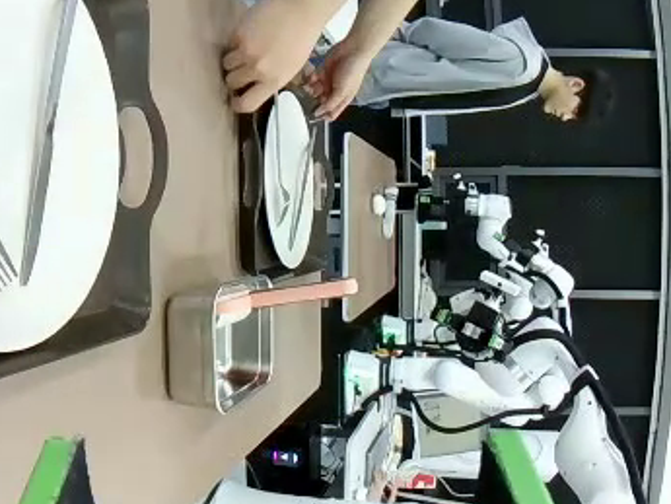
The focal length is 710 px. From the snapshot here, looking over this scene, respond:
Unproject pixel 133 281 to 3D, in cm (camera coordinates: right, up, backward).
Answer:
(-16.4, -2.4, -55.7)

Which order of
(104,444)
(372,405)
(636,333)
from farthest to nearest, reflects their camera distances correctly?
(636,333) > (372,405) > (104,444)

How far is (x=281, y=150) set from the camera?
3.280 feet

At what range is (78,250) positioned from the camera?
1.558 ft

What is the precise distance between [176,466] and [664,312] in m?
4.361

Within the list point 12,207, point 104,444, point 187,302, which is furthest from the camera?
point 187,302

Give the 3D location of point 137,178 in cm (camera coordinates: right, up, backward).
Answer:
(-17.4, 6.6, -60.4)

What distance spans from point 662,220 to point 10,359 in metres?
4.727

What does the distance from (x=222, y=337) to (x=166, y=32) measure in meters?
0.337

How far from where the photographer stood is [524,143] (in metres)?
4.713

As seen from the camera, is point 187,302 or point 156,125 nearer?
point 156,125

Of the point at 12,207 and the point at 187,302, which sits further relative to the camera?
the point at 187,302

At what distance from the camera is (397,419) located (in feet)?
9.619

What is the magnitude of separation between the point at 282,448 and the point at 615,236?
3.167m

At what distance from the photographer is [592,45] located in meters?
4.543

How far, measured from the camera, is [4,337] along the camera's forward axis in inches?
15.27

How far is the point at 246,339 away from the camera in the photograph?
2.659 ft

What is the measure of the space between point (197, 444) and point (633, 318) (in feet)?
14.331

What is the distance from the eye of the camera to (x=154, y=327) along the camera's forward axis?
2.089 feet

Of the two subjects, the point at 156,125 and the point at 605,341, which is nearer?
the point at 156,125

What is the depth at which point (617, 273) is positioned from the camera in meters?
4.575

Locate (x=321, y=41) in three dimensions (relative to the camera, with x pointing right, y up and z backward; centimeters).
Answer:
(-2.5, 45.5, -148.7)

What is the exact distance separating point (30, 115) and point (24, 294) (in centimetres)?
11.6
